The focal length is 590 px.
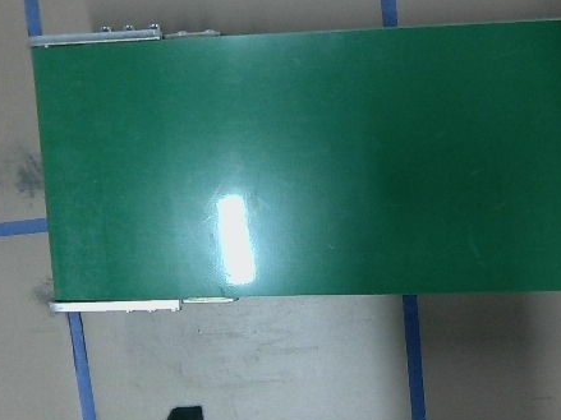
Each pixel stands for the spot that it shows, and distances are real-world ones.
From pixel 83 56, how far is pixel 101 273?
129mm

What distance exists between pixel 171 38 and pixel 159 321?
0.20m

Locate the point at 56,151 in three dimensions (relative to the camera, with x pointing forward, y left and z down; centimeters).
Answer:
(36.4, 13.2, -3.5)

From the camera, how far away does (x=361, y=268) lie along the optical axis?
348 mm

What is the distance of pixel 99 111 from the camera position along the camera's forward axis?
0.36 metres

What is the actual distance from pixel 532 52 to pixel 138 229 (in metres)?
0.25

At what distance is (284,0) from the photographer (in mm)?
398

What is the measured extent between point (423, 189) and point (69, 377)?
0.980ft

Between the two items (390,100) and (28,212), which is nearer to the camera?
(390,100)

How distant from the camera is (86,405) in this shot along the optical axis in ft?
1.50

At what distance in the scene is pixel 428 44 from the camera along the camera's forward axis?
0.33 metres

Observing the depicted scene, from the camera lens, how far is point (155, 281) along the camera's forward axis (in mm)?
366

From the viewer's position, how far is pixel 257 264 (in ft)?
1.17

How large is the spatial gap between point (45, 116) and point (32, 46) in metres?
0.04

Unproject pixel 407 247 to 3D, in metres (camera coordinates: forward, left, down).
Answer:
(0.342, -0.074, 0.022)

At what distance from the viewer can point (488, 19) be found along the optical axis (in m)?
0.38

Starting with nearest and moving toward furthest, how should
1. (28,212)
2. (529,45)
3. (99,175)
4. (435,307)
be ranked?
(529,45)
(99,175)
(435,307)
(28,212)

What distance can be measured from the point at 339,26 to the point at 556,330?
258 mm

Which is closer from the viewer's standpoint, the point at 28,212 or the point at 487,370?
the point at 487,370

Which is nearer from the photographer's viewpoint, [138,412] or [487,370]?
[487,370]

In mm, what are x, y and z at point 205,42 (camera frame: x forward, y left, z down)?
(344, 43, -96)

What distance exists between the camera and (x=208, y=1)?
1.332 feet

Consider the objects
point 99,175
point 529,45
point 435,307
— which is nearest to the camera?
point 529,45
